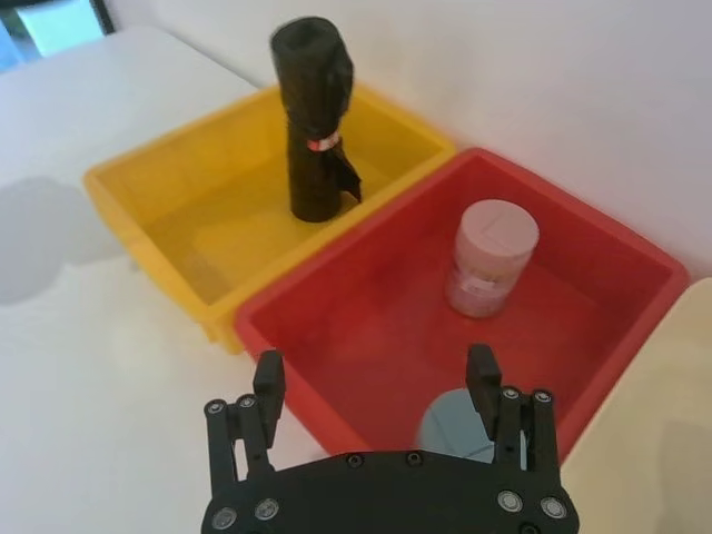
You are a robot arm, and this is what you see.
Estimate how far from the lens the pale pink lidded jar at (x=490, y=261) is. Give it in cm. I'd say 27.6 cm.
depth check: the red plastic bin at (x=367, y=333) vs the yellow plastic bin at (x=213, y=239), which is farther The more distant is the yellow plastic bin.
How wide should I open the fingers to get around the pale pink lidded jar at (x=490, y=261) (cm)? Probably around 4.7 cm.
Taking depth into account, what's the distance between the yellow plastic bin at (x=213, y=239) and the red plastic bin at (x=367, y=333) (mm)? Approximately 159 mm.
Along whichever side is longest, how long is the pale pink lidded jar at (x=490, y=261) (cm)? around 8.8 cm
